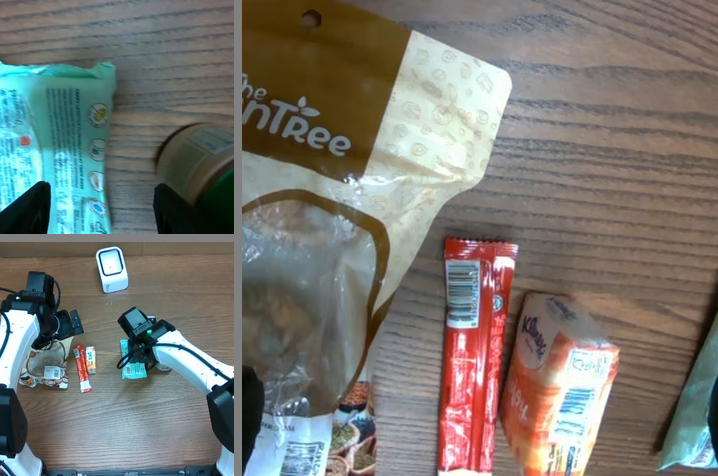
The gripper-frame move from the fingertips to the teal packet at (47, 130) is 3.0 cm left, 1.7 cm up and 2.8 cm forward.
